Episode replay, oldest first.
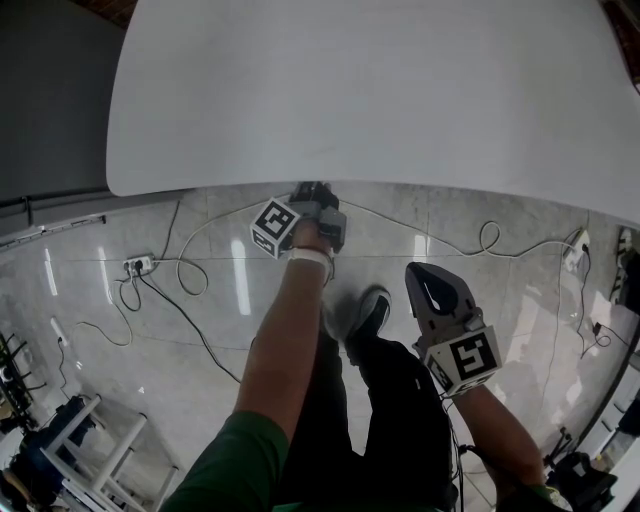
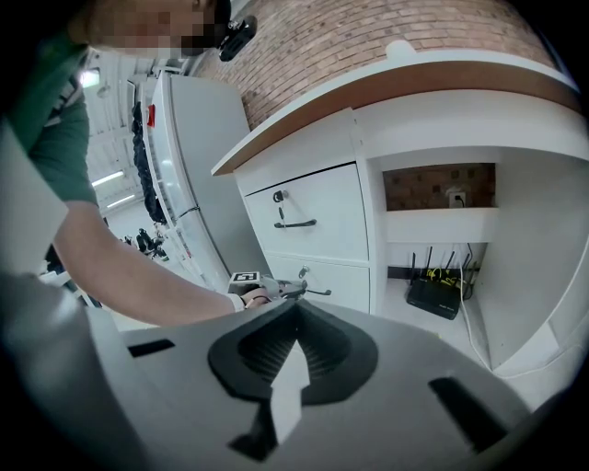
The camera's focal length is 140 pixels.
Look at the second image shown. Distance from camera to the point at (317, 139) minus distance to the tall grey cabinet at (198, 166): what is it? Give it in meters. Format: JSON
{"result_m": -0.364}
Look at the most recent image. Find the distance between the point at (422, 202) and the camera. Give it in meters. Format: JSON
{"result_m": 0.534}
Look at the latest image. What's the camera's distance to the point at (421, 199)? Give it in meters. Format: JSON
{"result_m": 0.531}
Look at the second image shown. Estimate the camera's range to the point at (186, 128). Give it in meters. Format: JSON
{"result_m": 0.482}
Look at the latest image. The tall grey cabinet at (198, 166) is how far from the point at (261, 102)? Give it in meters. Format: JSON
{"result_m": 0.635}
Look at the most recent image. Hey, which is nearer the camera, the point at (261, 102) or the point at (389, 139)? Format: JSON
{"result": "point at (389, 139)"}
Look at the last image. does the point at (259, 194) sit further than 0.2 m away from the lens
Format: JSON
{"result": true}
